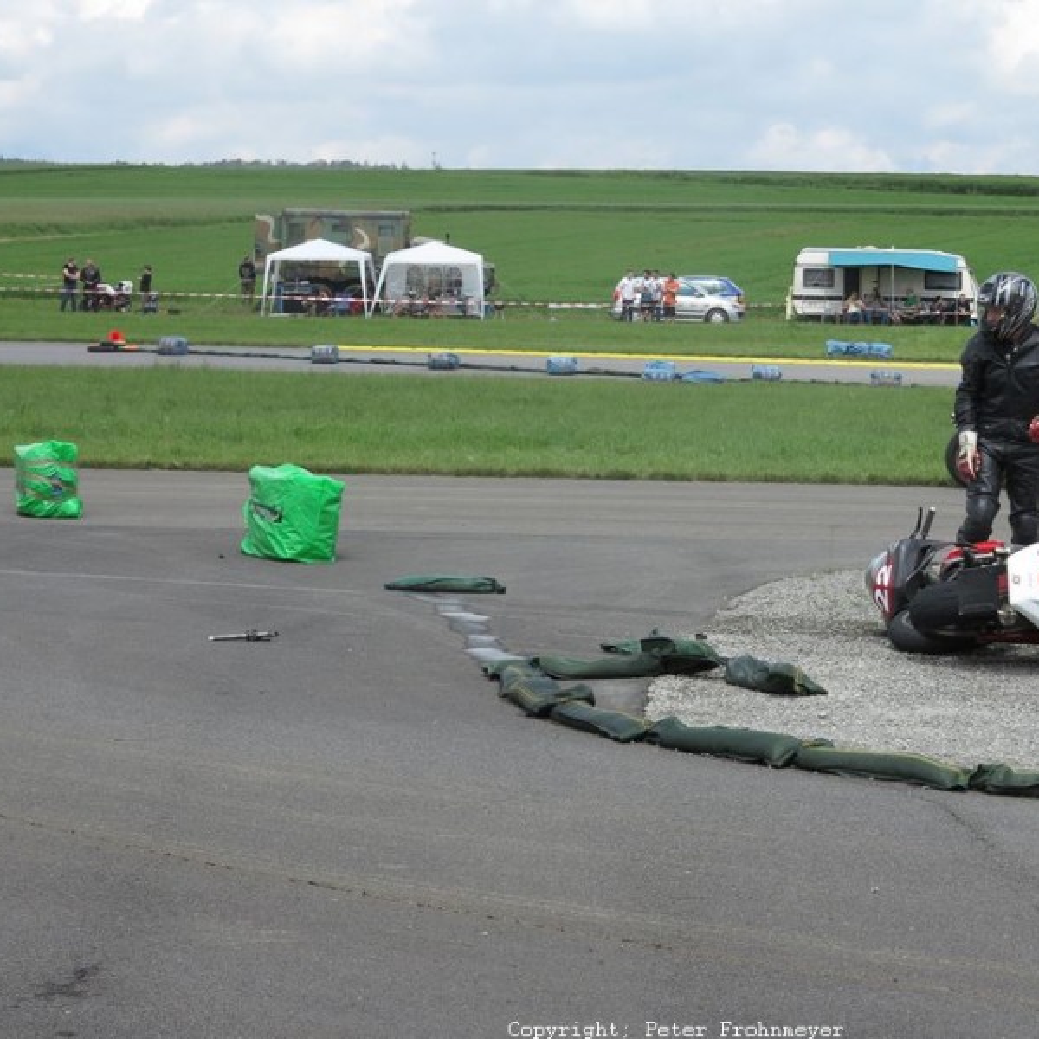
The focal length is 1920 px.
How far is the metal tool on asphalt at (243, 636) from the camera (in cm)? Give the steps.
Edges: (208, 635), (279, 635)
True size ≈ 39.3 cm
Size in the image = 279 − 208 = 71 px
Depth = focal length × true size ÷ size in the image = 1920 × 39.3 ÷ 71 = 1062.8 cm
